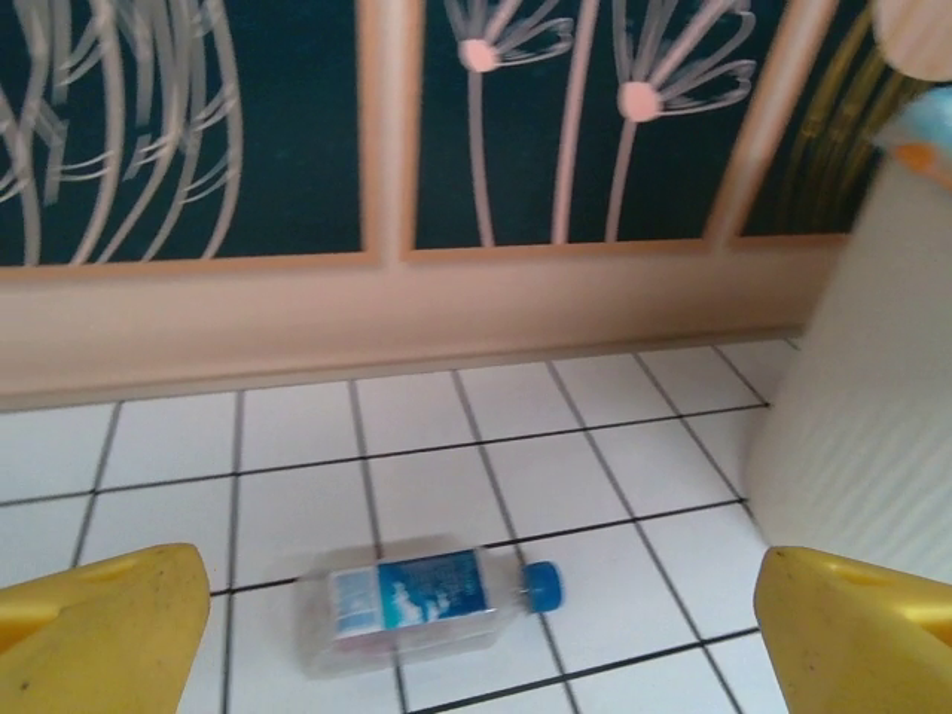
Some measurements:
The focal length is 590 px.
**Check: the blue-capped bottle at (426,598) lies to the left of the end effector?**
Yes

**For alignment with the blue-capped bottle at (426,598), how much vertical motion in the tool frame does the gripper need? Tell me briefly.**
You need 202 millimeters down.

**How far should I advance the hand so its fingertips are level with the blue-capped bottle at (426,598)? Tell me briefly.**
Around 174 millimeters forward.

